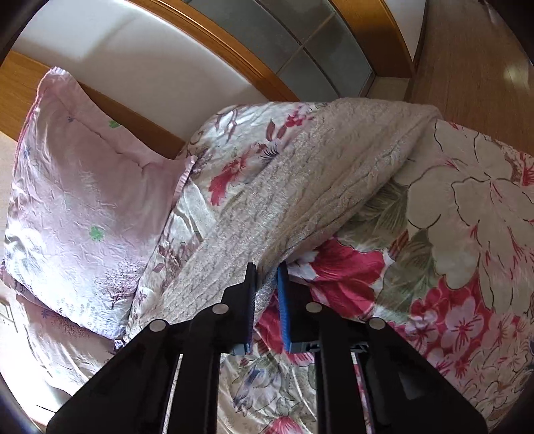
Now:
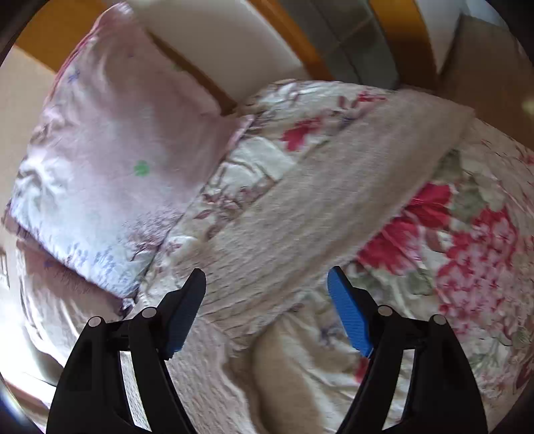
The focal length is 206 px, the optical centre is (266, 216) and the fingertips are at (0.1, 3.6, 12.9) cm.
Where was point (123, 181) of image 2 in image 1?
[84, 246]
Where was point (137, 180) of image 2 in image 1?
[95, 244]
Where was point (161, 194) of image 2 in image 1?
[119, 253]
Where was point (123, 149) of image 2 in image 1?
[76, 219]
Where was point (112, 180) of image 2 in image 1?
[75, 246]
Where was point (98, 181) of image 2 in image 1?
[64, 248]
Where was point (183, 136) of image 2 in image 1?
[127, 196]
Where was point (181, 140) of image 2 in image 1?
[124, 200]
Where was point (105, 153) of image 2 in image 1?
[63, 223]
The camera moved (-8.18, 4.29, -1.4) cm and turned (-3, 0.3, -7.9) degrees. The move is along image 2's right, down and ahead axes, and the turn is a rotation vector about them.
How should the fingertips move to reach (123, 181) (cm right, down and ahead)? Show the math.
In image 1: (84, 246)
Lens distortion: too large to triangulate
Depth ≈ 22.8 cm
Right of the camera ≈ -19.3 cm
Down from the camera ≈ -4.8 cm
Offset = (right, down, depth) - fingertips = (-19.3, -4.8, 22.8) - (0.1, 3.6, 12.9) = (-19.4, -8.4, 9.9) cm
Between the fingers? no
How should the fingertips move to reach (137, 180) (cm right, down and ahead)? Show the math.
In image 1: (95, 244)
Lens distortion: too large to triangulate
Depth ≈ 23.8 cm
Right of the camera ≈ -17.7 cm
Down from the camera ≈ -4.9 cm
Offset = (right, down, depth) - fingertips = (-17.7, -4.9, 23.8) - (0.1, 3.6, 12.9) = (-17.8, -8.5, 10.9) cm
Between the fingers? no
